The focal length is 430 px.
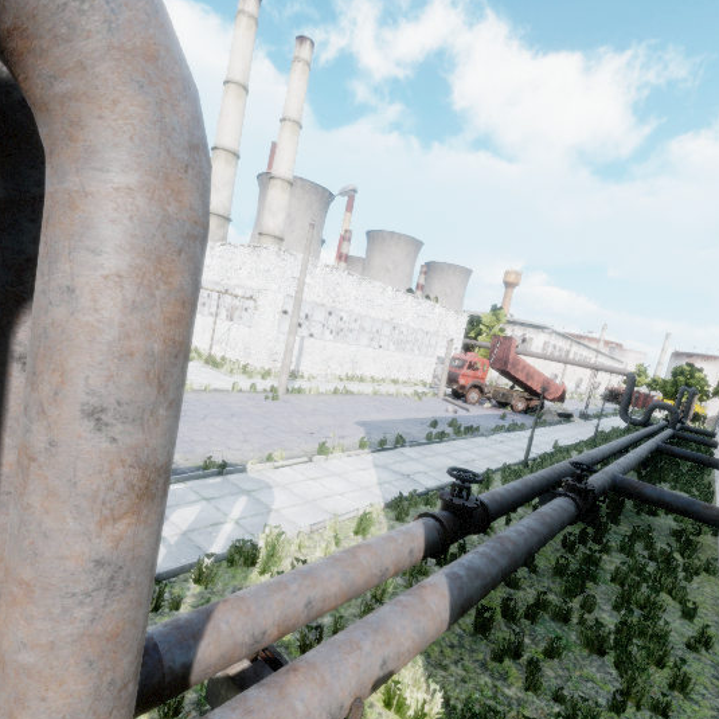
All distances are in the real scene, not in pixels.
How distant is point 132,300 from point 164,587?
17.3 ft

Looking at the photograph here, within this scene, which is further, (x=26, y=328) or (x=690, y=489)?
(x=690, y=489)

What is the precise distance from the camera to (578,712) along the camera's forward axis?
198 inches

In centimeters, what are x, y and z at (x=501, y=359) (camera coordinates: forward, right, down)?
(3462, 1160, 8)

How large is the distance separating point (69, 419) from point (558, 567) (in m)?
9.38

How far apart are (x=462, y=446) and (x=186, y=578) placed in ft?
46.2

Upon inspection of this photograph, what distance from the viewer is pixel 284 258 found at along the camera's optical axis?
1077 inches

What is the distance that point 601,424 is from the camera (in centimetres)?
3929

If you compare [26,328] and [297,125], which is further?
[297,125]

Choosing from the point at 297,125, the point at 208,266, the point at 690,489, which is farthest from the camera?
the point at 297,125

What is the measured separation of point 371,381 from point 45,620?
1302 inches

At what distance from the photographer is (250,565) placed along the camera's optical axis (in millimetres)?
6786

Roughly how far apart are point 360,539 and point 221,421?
821 cm

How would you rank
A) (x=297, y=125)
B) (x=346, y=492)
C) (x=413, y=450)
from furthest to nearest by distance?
(x=297, y=125), (x=413, y=450), (x=346, y=492)

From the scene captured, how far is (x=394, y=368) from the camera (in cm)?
3859

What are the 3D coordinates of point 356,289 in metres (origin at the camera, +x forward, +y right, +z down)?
(32.87, -0.15, -5.19)

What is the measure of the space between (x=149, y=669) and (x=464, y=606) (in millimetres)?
3460

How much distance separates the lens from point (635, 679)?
534 cm

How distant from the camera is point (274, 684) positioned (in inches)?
126

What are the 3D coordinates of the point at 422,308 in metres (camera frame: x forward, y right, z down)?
(40.02, 5.91, -4.62)

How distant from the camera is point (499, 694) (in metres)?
5.10

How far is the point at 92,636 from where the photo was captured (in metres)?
1.73
